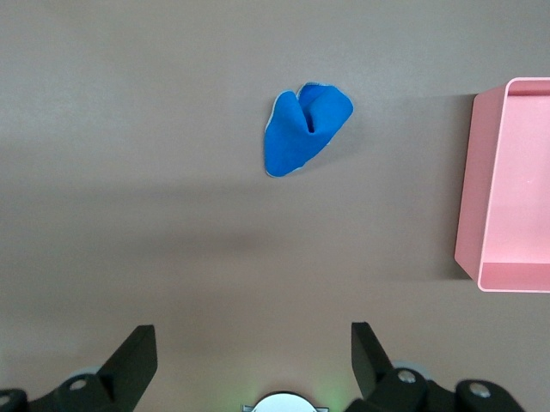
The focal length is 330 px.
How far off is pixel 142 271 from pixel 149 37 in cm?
43.3

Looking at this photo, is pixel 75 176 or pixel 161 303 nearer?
pixel 75 176

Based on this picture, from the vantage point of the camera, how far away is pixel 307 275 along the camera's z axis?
64.2cm

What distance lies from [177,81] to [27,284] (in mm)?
524

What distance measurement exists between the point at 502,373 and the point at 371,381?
0.742m

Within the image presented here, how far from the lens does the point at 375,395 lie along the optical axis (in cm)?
9.7

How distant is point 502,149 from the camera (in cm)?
56.9

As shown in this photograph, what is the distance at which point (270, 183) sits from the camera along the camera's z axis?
1.993 feet

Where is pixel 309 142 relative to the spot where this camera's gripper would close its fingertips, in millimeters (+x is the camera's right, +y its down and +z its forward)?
(61, -160, 344)

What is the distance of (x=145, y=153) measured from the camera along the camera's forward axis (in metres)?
0.608

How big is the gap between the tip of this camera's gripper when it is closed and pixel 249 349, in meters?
0.573

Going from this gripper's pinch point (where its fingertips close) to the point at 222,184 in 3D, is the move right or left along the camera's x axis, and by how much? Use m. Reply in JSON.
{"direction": "left", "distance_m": 0.090}

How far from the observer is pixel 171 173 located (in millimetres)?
614

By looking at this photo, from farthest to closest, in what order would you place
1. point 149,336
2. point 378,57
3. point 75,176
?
point 75,176
point 378,57
point 149,336

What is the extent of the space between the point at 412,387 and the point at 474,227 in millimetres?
525

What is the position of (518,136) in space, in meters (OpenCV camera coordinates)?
(0.413, -0.121, 0.563)

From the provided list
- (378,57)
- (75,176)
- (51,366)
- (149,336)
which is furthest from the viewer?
(51,366)

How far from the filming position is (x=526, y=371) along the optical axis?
2.164 feet

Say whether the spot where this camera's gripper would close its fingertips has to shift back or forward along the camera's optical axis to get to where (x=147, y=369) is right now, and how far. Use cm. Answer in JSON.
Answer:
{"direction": "back", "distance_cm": 2.4}

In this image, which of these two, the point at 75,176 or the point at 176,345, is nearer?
the point at 75,176

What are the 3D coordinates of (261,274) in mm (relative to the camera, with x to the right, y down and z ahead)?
(-30, 130, 646)

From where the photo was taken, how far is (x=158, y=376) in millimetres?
712

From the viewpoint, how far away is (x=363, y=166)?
0.591 meters

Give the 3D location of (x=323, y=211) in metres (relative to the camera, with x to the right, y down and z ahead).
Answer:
(0.085, 0.008, 0.613)

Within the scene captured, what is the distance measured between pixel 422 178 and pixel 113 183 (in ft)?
1.867

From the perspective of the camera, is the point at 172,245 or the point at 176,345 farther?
the point at 176,345

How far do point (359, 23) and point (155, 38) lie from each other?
345mm
